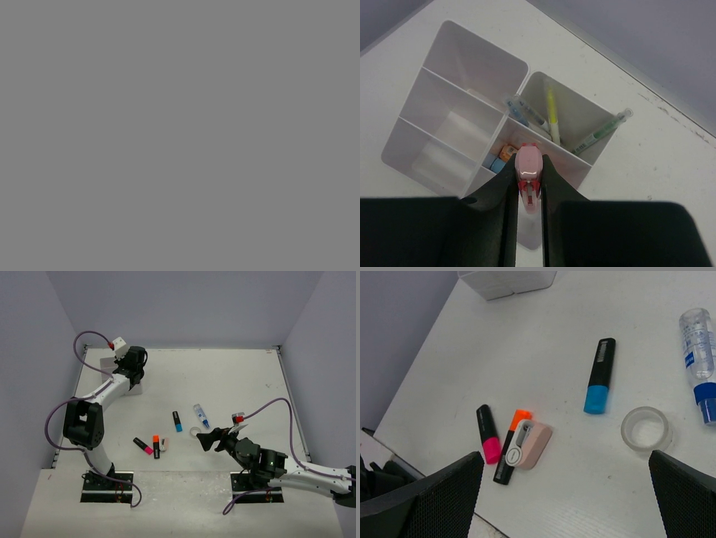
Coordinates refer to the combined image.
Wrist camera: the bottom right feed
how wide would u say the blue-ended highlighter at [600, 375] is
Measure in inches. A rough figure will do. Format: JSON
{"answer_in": 1}
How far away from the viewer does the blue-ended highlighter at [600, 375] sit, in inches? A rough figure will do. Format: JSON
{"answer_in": 14}
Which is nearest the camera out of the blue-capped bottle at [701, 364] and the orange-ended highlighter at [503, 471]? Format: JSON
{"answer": "blue-capped bottle"}
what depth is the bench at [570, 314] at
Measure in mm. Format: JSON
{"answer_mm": 444}
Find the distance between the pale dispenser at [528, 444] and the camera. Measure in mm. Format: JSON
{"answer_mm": 357}
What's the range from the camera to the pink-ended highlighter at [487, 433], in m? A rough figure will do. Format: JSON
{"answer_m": 0.42}
